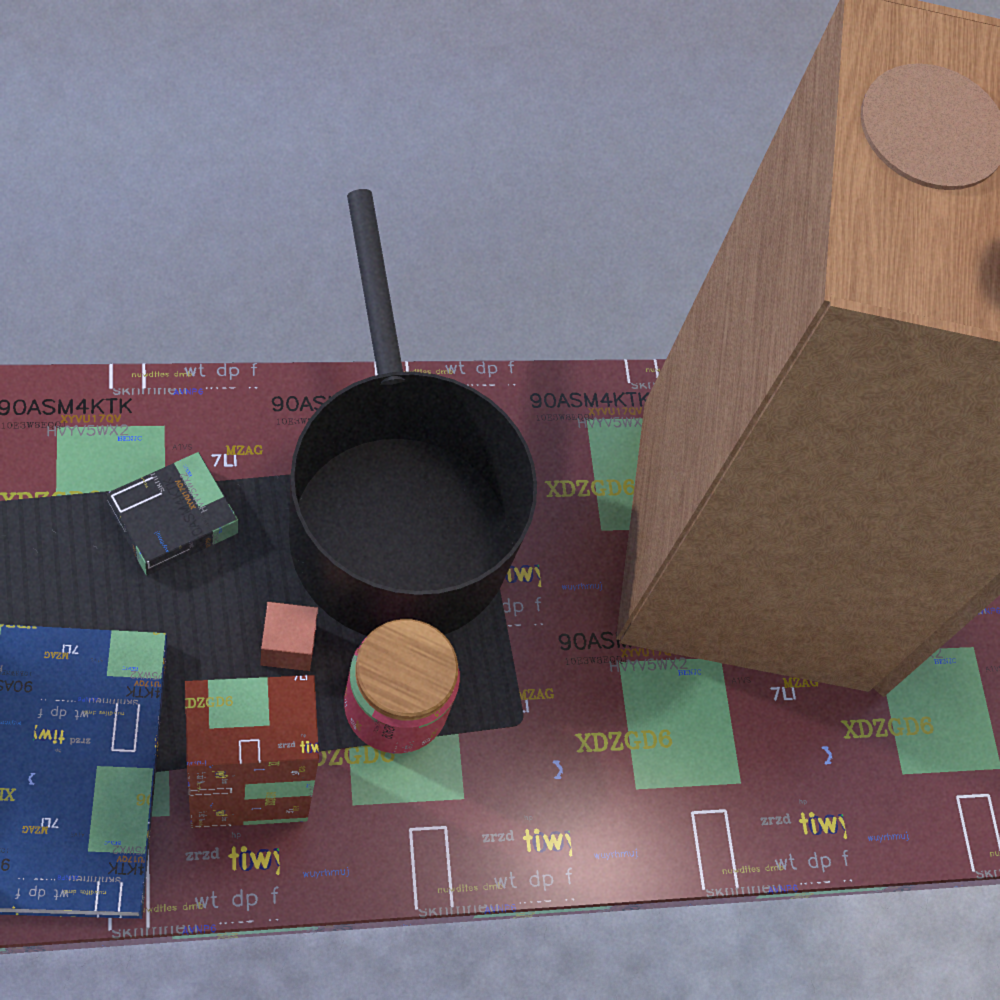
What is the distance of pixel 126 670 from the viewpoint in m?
1.314

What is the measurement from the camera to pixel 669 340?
2062 mm

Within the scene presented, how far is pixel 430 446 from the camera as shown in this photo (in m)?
1.465

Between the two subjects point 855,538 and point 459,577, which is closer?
point 855,538

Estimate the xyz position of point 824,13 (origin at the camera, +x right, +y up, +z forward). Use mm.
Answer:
(302, 453, 1529)

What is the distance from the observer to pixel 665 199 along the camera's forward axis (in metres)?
1.780

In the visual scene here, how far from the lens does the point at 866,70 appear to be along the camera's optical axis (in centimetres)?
100.7

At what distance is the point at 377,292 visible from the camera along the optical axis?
137.9cm

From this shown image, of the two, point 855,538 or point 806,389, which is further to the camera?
point 855,538

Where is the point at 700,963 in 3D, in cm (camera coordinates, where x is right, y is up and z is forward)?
(26.0, -60.1, 213.0)

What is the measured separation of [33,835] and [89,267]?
750 mm

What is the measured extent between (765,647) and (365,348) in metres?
0.800

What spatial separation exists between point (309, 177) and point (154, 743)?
0.656 metres

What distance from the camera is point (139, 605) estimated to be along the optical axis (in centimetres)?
136.5

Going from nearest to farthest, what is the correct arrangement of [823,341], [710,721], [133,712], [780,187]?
[823,341] < [780,187] < [133,712] < [710,721]

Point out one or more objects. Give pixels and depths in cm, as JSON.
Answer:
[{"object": "pot", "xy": [405, 483], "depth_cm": 144.6}, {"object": "box", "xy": [172, 513], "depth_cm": 137.4}]

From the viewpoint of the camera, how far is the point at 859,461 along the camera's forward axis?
1078 millimetres

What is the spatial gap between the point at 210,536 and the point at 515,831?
1.157 ft
